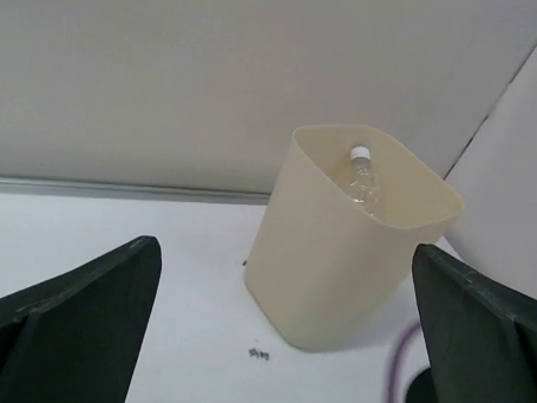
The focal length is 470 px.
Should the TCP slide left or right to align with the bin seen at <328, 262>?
Right, judging by the image.

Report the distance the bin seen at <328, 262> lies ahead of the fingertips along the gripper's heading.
Approx. 21.4 cm.

